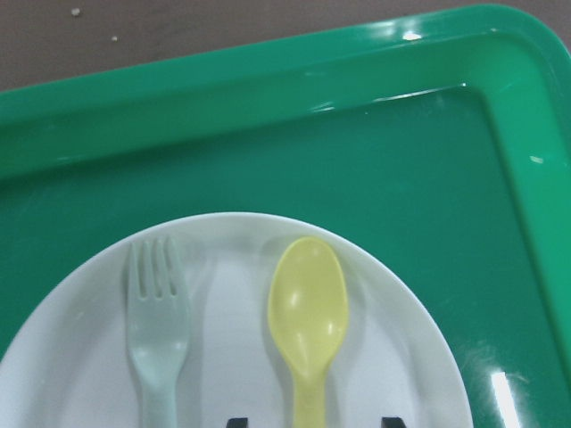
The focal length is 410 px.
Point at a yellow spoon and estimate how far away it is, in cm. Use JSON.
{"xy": [309, 307], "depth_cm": 17.1}
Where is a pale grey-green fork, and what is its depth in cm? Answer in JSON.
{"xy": [158, 347], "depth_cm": 16.8}
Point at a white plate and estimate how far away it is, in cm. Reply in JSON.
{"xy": [89, 356], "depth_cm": 17.1}
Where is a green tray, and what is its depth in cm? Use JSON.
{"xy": [358, 133], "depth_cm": 19.9}
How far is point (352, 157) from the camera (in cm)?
19.8
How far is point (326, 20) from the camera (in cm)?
21.0
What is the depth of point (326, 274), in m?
0.173
